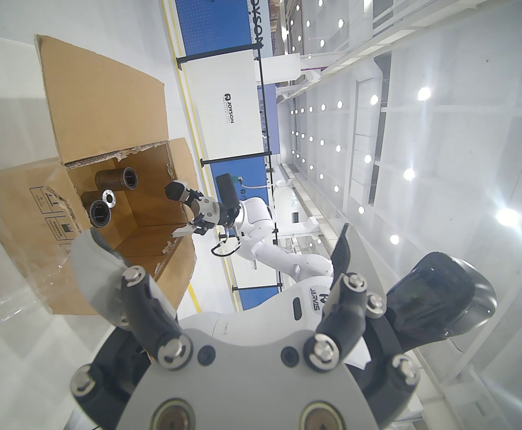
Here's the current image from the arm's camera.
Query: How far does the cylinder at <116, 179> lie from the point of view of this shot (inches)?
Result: 16.3 in
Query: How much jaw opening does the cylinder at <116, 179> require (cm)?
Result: 4.8 cm
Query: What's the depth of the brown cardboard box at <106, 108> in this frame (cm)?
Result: 24.5 cm
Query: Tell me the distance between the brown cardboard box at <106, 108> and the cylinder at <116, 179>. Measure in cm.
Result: 20.5 cm
